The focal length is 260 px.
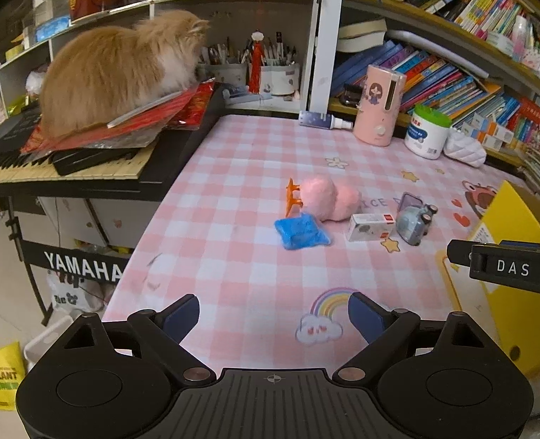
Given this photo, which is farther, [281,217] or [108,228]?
[108,228]

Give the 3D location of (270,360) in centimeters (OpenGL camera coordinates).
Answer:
(0.0, -11.2, -19.0)

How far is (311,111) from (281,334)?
1.584 ft

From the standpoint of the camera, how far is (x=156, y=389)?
4.9cm

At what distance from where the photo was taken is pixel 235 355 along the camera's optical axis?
0.192 meters

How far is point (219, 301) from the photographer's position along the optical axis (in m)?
0.228

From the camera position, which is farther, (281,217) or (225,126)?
(225,126)

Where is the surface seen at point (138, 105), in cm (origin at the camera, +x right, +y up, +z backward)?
(-24.2, 21.3, -41.5)

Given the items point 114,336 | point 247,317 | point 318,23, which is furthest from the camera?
point 318,23

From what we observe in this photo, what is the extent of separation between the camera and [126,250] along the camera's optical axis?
1.057 meters

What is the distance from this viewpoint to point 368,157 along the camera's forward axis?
0.455m

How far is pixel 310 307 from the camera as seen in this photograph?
0.229 m

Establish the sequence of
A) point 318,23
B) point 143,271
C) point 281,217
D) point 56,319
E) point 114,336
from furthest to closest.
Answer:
point 56,319 → point 318,23 → point 281,217 → point 143,271 → point 114,336

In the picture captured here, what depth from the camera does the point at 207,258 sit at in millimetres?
264

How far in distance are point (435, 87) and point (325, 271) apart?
23.80 inches

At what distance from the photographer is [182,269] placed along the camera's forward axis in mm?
252

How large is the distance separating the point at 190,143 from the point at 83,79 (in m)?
0.248

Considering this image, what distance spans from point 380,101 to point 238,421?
52.2 cm

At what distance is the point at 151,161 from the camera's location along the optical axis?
0.376m

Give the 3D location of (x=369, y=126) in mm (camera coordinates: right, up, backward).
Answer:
(197, 186, -479)

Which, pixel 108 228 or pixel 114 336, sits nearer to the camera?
pixel 114 336

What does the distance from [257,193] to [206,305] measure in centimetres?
17.1

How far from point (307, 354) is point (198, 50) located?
55.0 cm
